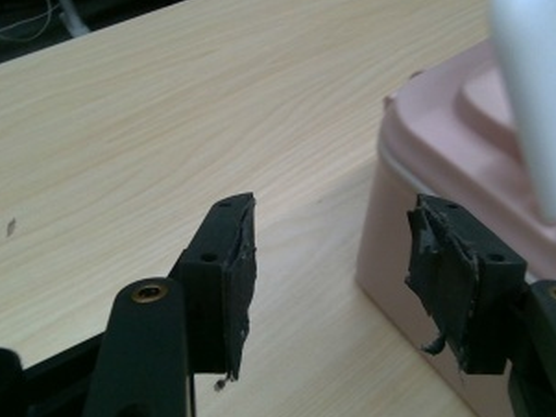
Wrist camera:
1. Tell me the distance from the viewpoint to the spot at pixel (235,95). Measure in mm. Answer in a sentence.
The spot at pixel (235,95) is at a depth of 382 mm.
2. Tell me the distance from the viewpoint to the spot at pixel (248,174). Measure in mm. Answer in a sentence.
The spot at pixel (248,174) is at a depth of 325 mm.
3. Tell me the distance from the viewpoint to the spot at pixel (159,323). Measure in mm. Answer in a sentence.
The spot at pixel (159,323) is at a depth of 64 mm.
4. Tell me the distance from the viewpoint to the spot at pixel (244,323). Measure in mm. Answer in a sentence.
The spot at pixel (244,323) is at a depth of 88 mm.
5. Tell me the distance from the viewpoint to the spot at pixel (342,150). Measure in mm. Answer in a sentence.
The spot at pixel (342,150) is at a depth of 336 mm.
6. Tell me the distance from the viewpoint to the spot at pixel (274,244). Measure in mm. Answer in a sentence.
The spot at pixel (274,244) is at a depth of 286 mm.
